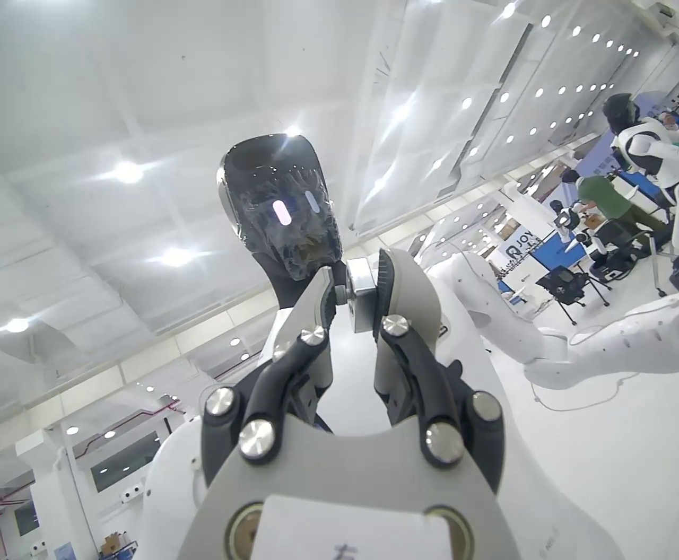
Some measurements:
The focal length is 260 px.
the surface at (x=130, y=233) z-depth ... 333 cm
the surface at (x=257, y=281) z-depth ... 521 cm
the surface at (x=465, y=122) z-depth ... 490 cm
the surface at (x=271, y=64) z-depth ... 288 cm
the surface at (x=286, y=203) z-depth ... 37 cm
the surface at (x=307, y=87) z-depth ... 323 cm
